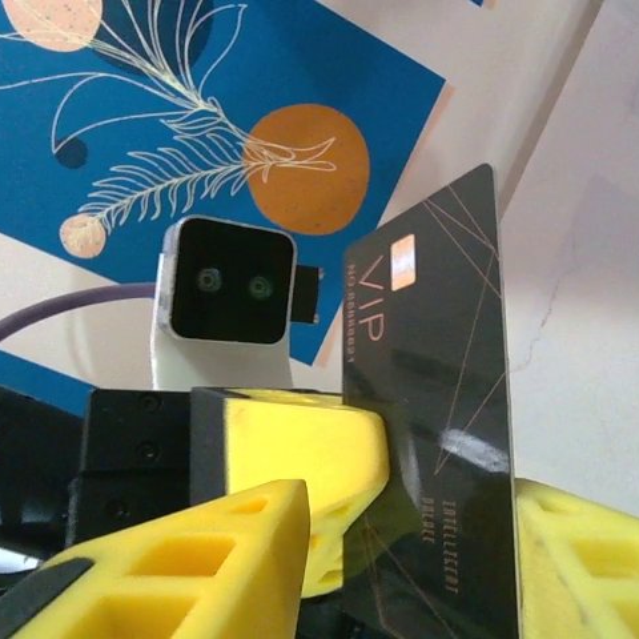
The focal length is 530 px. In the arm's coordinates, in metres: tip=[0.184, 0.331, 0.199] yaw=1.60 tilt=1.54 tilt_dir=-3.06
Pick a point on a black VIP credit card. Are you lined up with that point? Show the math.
Black VIP credit card: at (430, 360)
Where the gripper would land if lowered straight down: (428, 516)
Gap right in the image ≈ 0.020 m
Gap up in the image ≈ 0.018 m
Image right, in the arm's axes = (cos(yaw), sin(yaw)) = (cos(1.60), sin(1.60)) = (-0.029, 1.000)
Image up, in the arm's axes = (-sin(yaw), cos(yaw)) = (-1.000, -0.029)
Move = gap right * image right + gap up * image up = 0.020 * (-0.029, 1.000) + 0.018 * (-1.000, -0.029) = (-0.019, 0.019) m
New position = tip + move = (0.184, 0.331) + (-0.019, 0.019) = (0.165, 0.350) m
Distance to move = sqrt((-0.019)^2 + 0.019^2) = 0.027 m
Lined up (within 0.02 m)? 0.027 >= 0.02, so no
